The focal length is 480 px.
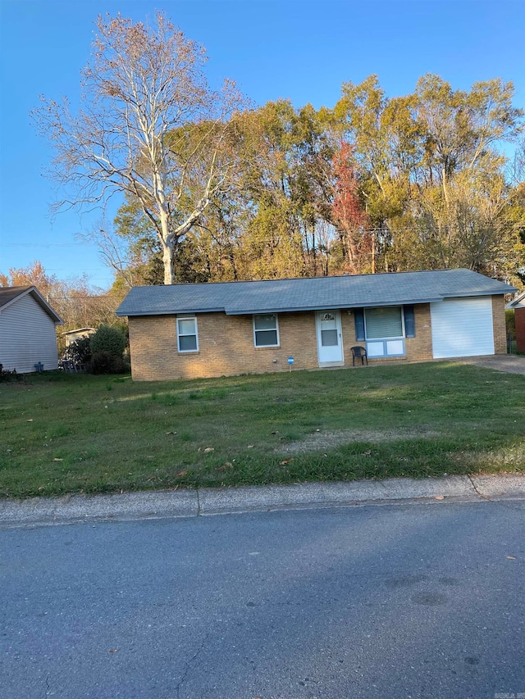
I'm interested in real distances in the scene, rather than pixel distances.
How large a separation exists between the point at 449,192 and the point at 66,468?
2723cm

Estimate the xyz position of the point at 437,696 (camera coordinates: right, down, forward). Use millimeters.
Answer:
(833, 1650, 2301)

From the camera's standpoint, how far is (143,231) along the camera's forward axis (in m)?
35.1

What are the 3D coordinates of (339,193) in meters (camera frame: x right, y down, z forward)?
(5.51, -11.20, 34.78)

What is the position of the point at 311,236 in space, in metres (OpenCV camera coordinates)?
(3.62, -8.39, 35.88)

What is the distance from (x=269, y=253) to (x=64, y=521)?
31006 millimetres

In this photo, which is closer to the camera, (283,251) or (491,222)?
(491,222)

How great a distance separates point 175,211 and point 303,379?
23.2m

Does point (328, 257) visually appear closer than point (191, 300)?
No

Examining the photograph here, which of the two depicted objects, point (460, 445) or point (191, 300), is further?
point (191, 300)

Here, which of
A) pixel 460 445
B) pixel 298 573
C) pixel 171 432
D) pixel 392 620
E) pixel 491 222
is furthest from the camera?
pixel 491 222

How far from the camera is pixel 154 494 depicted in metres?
5.07

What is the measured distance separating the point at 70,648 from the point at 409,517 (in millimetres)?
2958

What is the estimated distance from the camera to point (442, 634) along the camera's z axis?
274cm

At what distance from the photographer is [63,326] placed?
4191cm

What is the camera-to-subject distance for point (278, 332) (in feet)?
60.0

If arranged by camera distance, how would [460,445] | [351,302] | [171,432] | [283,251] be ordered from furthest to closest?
[283,251]
[351,302]
[171,432]
[460,445]

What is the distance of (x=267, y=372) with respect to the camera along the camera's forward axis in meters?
18.0

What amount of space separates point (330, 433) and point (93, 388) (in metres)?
10.6

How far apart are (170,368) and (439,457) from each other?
1366 cm

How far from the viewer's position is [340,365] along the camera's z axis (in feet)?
60.1

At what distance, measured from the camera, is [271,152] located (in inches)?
1388

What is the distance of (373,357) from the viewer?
18.4 m
